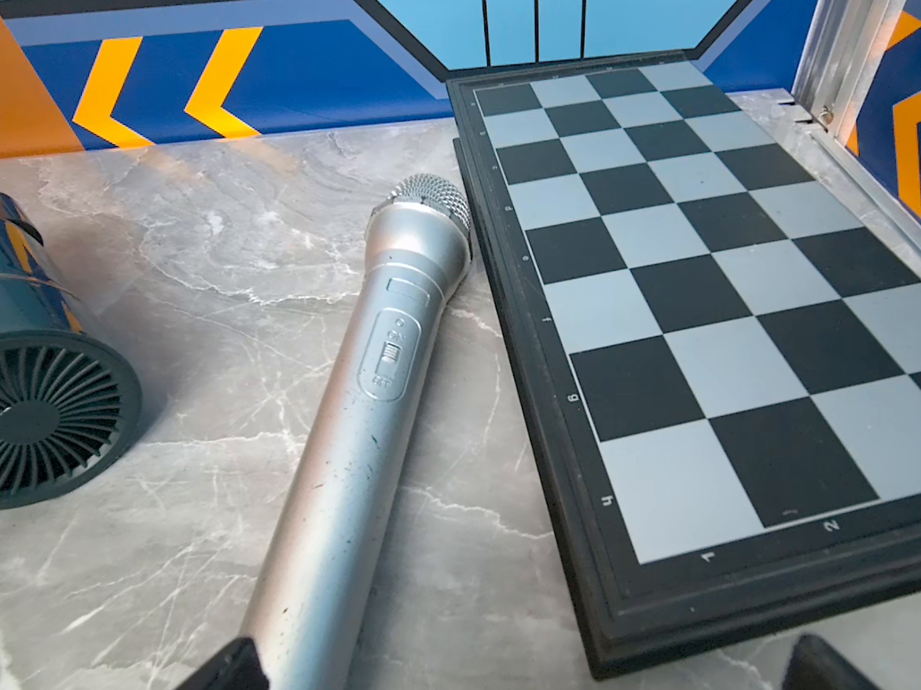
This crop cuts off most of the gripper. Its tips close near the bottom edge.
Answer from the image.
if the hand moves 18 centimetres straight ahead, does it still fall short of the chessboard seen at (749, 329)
Nope
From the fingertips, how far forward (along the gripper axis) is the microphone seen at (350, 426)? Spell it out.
Nine centimetres
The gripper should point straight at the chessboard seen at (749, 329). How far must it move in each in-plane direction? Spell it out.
Right by eight centimetres; up by one centimetre
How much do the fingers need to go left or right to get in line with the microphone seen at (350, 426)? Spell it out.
Left by six centimetres
